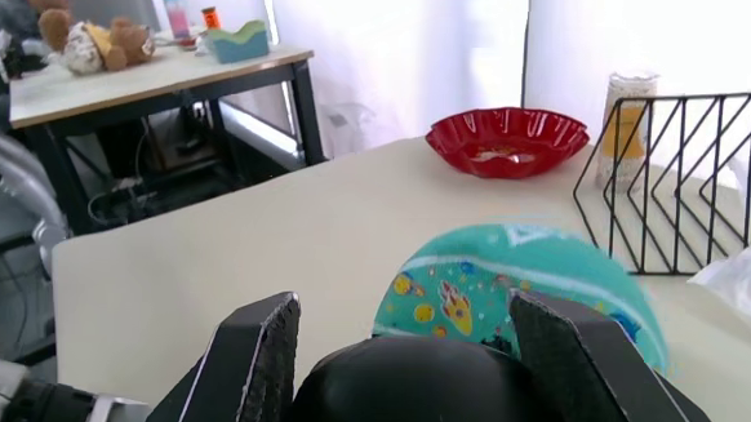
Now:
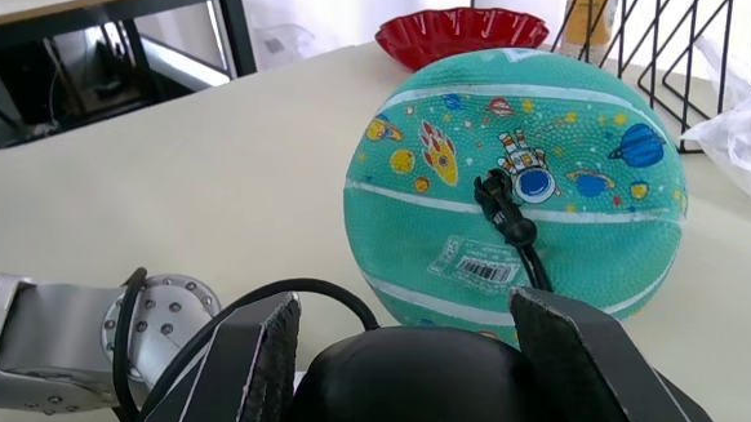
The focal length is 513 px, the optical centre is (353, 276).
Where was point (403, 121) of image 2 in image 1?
[425, 281]
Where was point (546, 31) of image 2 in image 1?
[586, 138]
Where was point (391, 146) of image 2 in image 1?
[415, 301]
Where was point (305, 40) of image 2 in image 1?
[366, 118]
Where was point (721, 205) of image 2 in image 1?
[737, 338]
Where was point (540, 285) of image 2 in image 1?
out of view
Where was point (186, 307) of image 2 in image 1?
out of view
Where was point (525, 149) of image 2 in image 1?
hidden
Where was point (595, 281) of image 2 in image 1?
out of view
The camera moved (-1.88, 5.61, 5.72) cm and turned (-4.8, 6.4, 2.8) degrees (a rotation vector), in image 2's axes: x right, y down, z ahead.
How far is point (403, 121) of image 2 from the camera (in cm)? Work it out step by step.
Same point in image 1: (425, 281)
Lens distortion: small
With the camera's turn undone = (425, 281) rotated by (4.8, -6.4, -2.8) degrees = (366, 236)
Disparity in y = 236 − 121 = 115 px
Pixels from centre = 236 − 276 = -40 px
Depth = (focal length × move down − pixels from centre × move ahead) / disparity = (513 × 5.61 − (-40) × 5.72) / 115 = (2877.93 − (-228.8)) / 115 = 3106.73 / 115 = 27.0 cm
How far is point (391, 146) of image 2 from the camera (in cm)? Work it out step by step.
Same point in image 1: (415, 301)
Lens distortion: small
With the camera's turn undone = (415, 301) rotated by (4.8, -6.4, -2.8) degrees = (357, 256)
Disparity in y = 256 − 146 = 110 px
Pixels from centre = 256 − 276 = -20 px
Depth = (focal length × move down − pixels from centre × move ahead) / disparity = (513 × 5.61 − (-20) × 5.72) / 110 = (2877.93 − (-114.4)) / 110 = 2992.33 / 110 = 27.2 cm
